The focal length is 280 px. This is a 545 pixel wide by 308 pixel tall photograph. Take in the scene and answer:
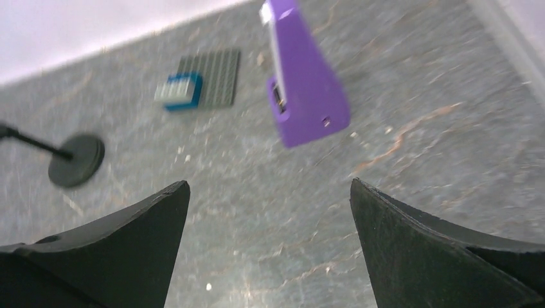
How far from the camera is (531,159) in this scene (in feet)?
1.074

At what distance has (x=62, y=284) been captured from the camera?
0.198ft

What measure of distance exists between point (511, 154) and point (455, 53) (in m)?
0.171

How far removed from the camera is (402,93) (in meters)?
0.409

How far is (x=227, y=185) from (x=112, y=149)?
0.852 feet

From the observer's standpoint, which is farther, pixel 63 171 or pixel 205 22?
pixel 205 22

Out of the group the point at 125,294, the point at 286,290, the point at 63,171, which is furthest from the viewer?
the point at 63,171

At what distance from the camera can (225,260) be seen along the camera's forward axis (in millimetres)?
375

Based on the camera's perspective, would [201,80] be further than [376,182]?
Yes

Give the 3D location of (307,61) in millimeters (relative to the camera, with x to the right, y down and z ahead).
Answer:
(40, -101, 302)

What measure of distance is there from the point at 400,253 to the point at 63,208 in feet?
1.906

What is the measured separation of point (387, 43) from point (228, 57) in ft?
0.930

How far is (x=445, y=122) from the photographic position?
0.373m

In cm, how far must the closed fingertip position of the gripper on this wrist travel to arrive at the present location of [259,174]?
26.8

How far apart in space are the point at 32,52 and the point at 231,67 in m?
0.561

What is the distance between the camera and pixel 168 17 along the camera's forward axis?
2.104 feet

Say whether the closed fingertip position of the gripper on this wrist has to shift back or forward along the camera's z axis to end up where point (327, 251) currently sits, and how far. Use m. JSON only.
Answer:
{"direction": "forward", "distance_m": 0.196}

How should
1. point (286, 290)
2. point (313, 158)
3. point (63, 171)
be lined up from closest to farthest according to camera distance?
point (286, 290)
point (313, 158)
point (63, 171)

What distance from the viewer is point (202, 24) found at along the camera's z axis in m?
0.608

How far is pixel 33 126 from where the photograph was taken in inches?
24.52

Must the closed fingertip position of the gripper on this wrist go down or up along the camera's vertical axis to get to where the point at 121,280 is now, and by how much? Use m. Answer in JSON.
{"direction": "down", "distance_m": 0.021}

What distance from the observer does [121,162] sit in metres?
0.503

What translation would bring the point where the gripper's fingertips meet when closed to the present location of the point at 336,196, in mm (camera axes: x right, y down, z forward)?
(89, 39, 222)

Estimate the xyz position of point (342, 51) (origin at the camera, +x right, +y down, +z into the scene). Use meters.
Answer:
(0.121, -0.177, 0.472)

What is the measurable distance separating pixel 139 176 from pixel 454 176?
1.553 feet

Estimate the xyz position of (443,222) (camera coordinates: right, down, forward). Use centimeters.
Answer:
(5.6, 2.2, 8.9)

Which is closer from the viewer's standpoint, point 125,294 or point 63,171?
point 125,294
